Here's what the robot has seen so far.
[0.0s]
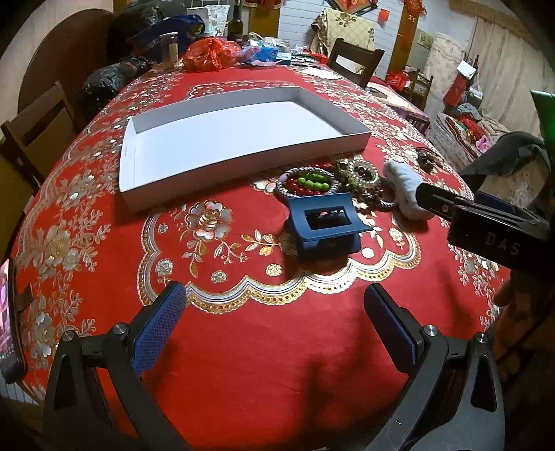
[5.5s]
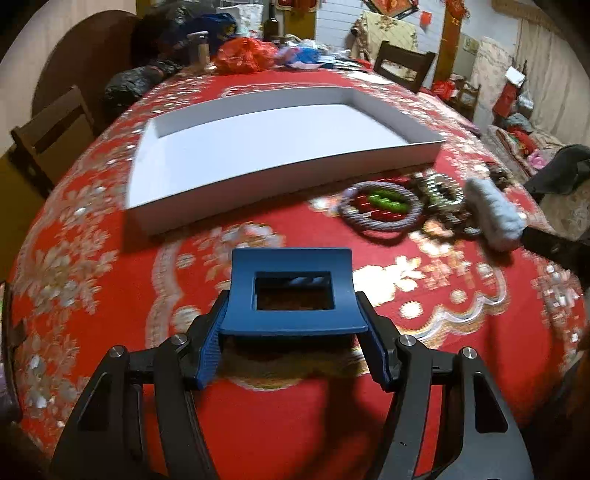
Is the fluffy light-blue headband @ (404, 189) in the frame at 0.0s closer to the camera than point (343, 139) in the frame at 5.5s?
yes
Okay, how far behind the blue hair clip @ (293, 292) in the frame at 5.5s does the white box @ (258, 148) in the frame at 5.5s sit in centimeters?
9.9 cm
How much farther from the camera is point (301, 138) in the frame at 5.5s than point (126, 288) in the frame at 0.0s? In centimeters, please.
10.2 cm
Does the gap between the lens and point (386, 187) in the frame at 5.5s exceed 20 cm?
no
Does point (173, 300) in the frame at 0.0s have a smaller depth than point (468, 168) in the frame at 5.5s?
yes
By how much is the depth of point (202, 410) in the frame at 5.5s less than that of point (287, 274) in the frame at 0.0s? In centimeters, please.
8.2 cm
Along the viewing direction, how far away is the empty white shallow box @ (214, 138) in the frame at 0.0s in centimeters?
27.9 cm
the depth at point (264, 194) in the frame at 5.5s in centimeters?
16.9 cm
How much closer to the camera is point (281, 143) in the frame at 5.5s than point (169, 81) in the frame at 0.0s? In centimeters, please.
26.4 cm
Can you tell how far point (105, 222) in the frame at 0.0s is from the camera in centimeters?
18.3 cm
